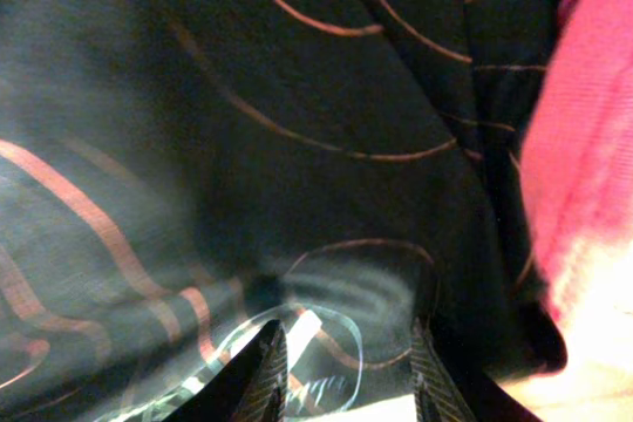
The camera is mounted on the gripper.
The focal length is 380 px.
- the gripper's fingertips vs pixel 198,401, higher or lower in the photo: higher
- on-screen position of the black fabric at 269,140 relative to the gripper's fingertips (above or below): above
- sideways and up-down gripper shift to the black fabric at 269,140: 1 inch left, then 2 inches up
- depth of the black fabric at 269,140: 3 inches
